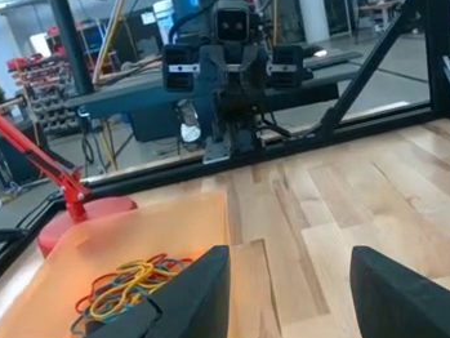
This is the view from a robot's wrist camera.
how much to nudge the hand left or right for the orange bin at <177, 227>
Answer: left by 91 mm
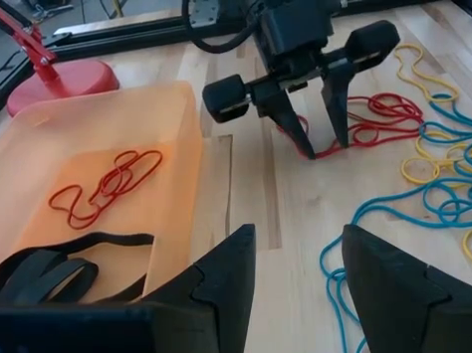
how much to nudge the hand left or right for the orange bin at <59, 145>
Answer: left by 253 mm
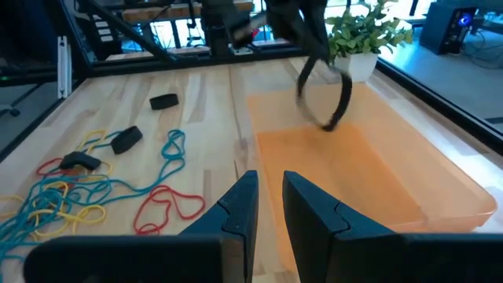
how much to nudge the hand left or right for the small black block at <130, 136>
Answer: left by 202 mm
